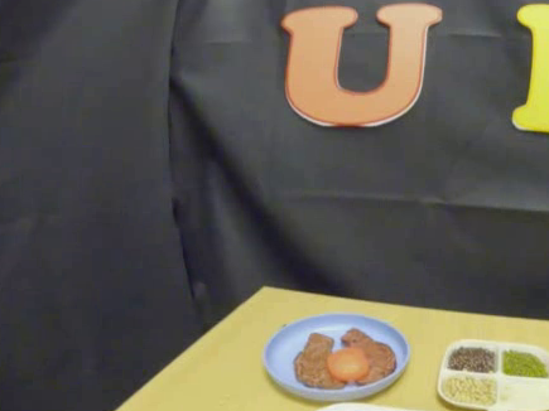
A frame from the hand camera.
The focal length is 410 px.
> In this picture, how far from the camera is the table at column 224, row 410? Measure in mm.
441
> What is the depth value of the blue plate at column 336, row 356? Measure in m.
0.507
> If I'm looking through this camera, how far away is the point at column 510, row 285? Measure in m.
0.687
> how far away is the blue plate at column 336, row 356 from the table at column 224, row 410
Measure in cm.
17.7
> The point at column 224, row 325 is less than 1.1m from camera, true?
yes
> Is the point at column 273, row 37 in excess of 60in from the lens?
no
